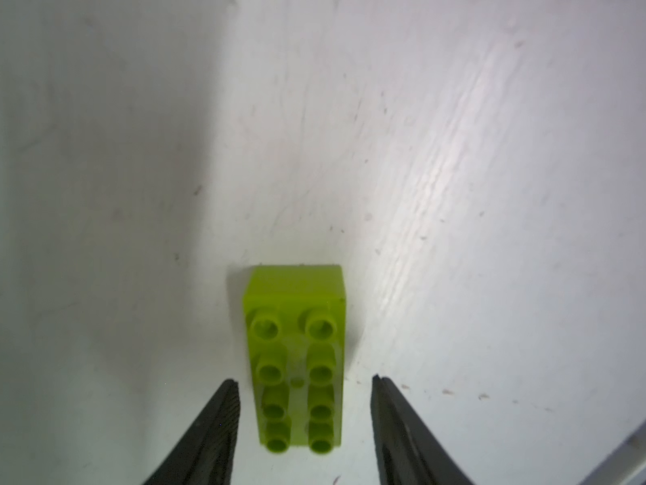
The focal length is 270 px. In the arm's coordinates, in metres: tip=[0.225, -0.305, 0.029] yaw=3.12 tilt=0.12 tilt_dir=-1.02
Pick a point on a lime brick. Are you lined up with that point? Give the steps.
Lime brick: at (296, 361)
Going straight down, the gripper lands at: (308, 392)
Gap right in the picture ≈ -0.004 m
Gap up in the picture ≈ 0.015 m
Picture right, in the arm's axes = (cos(yaw), sin(yaw)) = (cos(3.12), sin(3.12)) = (-1.000, 0.022)
Picture up, in the arm's axes = (-sin(yaw), cos(yaw)) = (-0.022, -1.000)
Move = gap right · picture right + gap up · picture up = -0.004 · (-1.000, 0.022) + 0.015 · (-0.022, -1.000) = (0.004, -0.015) m
Target = tip + move = (0.225, -0.305) + (0.004, -0.015) = (0.229, -0.320) m
Distance to move = √(0.004² + (-0.015)²) = 0.016 m
Lined up (within 0.02 m)? 0.016 < 0.02, so yes
